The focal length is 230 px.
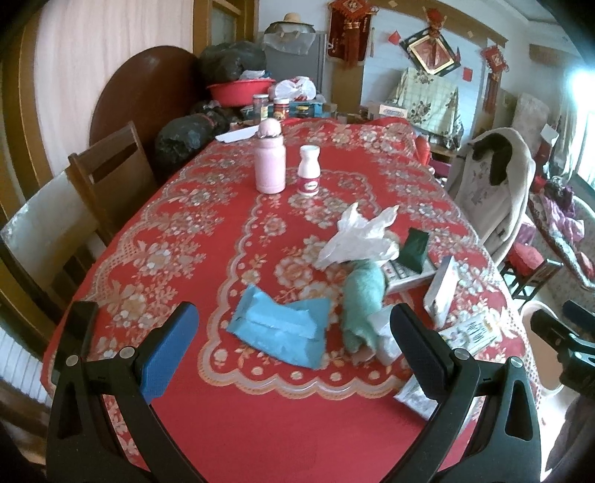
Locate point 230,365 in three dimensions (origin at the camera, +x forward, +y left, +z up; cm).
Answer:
(23.1, 7.4, -14.2)

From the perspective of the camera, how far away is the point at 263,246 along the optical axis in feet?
1.261

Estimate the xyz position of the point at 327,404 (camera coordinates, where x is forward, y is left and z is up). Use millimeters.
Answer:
(200, -36, -173)

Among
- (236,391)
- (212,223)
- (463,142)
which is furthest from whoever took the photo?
(463,142)

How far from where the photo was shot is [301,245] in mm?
389

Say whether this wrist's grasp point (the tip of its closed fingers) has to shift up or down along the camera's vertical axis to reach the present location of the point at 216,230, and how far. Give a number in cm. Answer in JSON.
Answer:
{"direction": "up", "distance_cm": 5.8}

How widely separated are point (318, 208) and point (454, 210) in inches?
15.39

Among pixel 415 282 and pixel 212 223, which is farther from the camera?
pixel 212 223

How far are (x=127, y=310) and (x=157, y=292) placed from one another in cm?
6.0

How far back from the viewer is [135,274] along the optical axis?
1.059ft

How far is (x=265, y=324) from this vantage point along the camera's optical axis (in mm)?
252

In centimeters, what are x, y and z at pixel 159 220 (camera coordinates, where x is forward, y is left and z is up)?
(43.6, 29.4, 5.0)

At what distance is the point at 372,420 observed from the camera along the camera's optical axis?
18.2 centimetres

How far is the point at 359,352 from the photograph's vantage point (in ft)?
0.743

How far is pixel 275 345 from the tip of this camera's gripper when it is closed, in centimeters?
13.9

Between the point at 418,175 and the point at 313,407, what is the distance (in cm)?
72.4

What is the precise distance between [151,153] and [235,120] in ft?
1.828

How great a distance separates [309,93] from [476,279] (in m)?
1.391

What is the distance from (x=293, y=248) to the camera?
383 mm

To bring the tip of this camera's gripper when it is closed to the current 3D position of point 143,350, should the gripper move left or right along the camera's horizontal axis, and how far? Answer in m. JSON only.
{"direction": "left", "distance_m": 0.057}

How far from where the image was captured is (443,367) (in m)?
0.060

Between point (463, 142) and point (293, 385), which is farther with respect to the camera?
point (463, 142)

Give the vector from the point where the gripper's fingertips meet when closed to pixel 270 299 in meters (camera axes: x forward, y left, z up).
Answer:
(0.159, 0.030, -0.038)

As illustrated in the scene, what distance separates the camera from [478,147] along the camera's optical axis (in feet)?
2.505

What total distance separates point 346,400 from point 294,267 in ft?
0.681

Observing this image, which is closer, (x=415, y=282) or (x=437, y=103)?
(x=415, y=282)

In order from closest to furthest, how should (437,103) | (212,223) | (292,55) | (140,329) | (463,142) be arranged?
(140,329)
(212,223)
(292,55)
(437,103)
(463,142)
